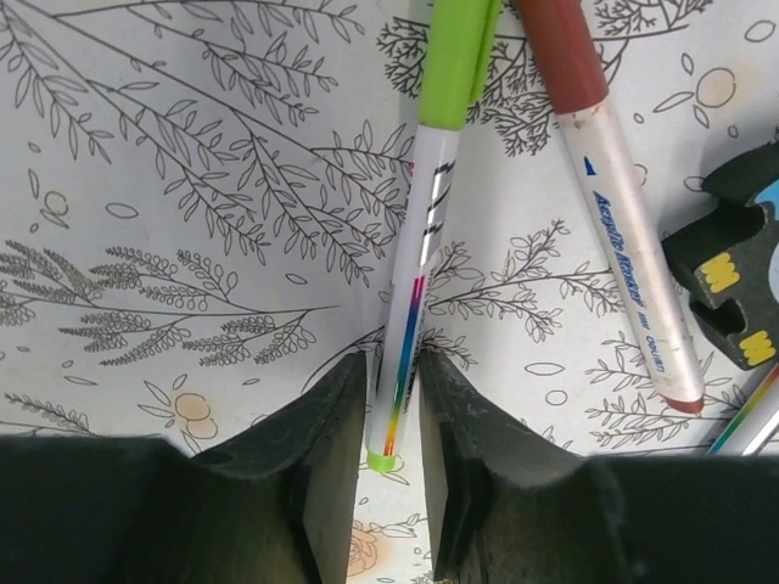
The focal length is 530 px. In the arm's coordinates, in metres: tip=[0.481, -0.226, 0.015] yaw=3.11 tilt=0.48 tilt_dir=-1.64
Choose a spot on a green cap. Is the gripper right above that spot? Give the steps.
Green cap: pixel (463, 27)
Where the gripper would land: (388, 363)
Offset right in the picture ≈ 0.015 m
Offset up in the picture ≈ 0.085 m
Picture right, in the arm's axes = (cos(yaw), sin(yaw)) = (cos(3.11), sin(3.11)) = (-1.000, 0.032)
Picture up, in the arm's axes = (-sin(yaw), cos(yaw)) = (-0.032, -1.000)
Move = offset right × picture right + offset up × picture up = 0.015 × (-1.000, 0.032) + 0.085 × (-0.032, -1.000) = (-0.018, -0.085) m
Goal = tip + move = (0.481, -0.226) + (-0.018, -0.085) = (0.463, -0.311) m
Distance to move = √((-0.018)² + (-0.085)²) = 0.087 m
Lined up (within 0.02 m)? 0.087 ≥ 0.02, so no
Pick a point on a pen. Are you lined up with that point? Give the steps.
Pen: pixel (566, 57)
Where the gripper would land: (388, 363)
Offset right in the picture ≈ 0.038 m
Offset up in the picture ≈ 0.080 m
Picture right, in the arm's axes = (cos(yaw), sin(yaw)) = (cos(3.11), sin(3.11)) = (-1.000, 0.032)
Picture up, in the arm's axes = (-sin(yaw), cos(yaw)) = (-0.032, -1.000)
Move = offset right × picture right + offset up × picture up = 0.038 × (-1.000, 0.032) + 0.080 × (-0.032, -1.000) = (-0.041, -0.079) m
Goal = tip + move = (0.481, -0.226) + (-0.041, -0.079) = (0.440, -0.305) m
Distance to move = √((-0.041)² + (-0.079)²) = 0.089 m
Lined up (within 0.02 m)? 0.089 ≥ 0.02, so no
